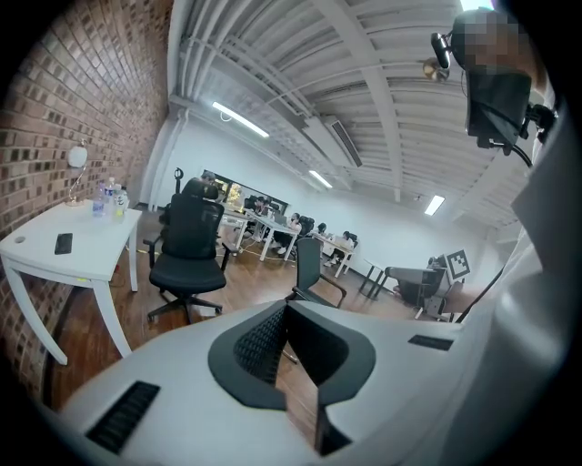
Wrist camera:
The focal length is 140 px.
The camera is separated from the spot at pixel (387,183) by 11.5ft.
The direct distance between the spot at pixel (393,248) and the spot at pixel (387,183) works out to 6.6ft.
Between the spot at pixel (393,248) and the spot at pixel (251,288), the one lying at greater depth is the spot at pixel (393,248).
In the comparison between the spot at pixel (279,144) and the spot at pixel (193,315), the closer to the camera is the spot at pixel (193,315).
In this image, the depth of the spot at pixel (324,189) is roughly 17.9ft.
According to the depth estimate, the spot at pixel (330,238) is 12.8ft from the camera.
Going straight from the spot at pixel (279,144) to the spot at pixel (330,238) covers 10.6ft.
